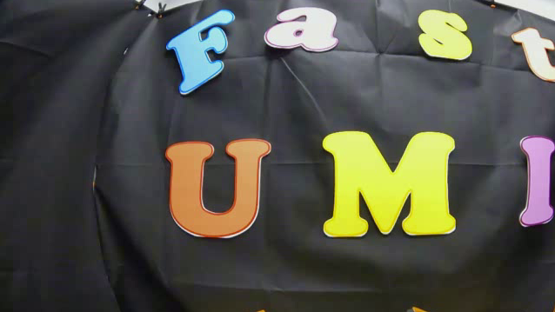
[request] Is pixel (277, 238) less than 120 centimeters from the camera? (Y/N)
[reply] Y.
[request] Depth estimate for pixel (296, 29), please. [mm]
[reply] 804 millimeters.
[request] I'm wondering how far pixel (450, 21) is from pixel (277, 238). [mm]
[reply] 972 millimeters.
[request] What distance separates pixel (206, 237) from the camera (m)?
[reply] 0.701 meters.
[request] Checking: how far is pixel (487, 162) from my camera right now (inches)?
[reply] 22.8 inches.
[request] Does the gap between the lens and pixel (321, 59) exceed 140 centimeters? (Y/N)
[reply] N.
